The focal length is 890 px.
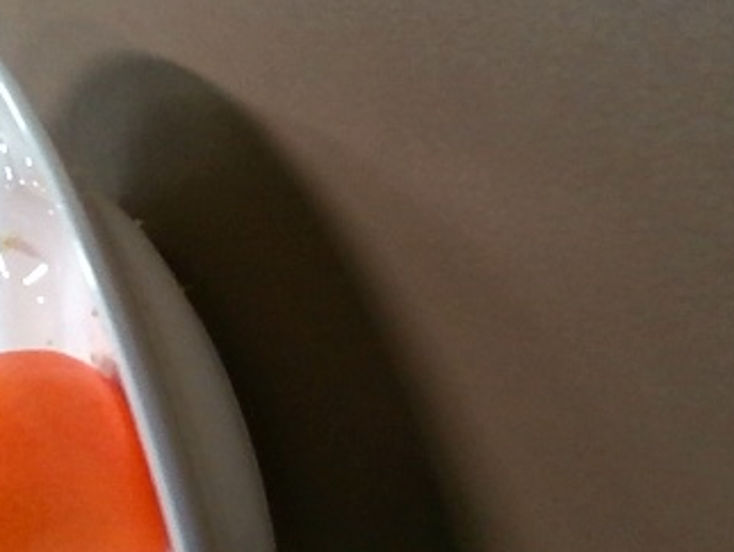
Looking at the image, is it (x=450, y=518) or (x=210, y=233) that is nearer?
(x=450, y=518)

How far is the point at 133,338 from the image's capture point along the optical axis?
13.0 centimetres

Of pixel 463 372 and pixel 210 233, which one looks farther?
pixel 210 233

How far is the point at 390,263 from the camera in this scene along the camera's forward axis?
12.5 centimetres

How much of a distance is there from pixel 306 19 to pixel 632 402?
72 millimetres

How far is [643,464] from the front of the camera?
9.6cm

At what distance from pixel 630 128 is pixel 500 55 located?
0.062 ft

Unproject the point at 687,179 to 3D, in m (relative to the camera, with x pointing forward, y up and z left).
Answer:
(0.085, 0.009, -0.029)

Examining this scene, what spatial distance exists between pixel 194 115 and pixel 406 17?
65 millimetres

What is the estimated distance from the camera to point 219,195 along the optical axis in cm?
16.5

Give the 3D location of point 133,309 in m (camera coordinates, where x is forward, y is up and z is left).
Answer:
(0.135, -0.005, 0.036)

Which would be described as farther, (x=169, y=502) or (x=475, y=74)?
(x=169, y=502)

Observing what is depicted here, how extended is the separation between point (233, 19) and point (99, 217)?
40 millimetres

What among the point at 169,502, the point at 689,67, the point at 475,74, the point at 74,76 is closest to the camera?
the point at 689,67

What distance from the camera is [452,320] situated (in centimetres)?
11.6

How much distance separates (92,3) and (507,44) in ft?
0.407

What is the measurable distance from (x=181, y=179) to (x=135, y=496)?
0.067m

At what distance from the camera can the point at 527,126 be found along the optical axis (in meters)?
0.099

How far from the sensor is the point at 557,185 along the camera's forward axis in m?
0.097

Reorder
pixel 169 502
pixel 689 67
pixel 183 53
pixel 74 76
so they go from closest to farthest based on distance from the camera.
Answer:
pixel 689 67
pixel 169 502
pixel 183 53
pixel 74 76

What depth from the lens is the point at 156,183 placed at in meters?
0.186

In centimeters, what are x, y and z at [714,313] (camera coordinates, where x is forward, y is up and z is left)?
(8.5, -0.4, -3.2)

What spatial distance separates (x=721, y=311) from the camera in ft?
0.278
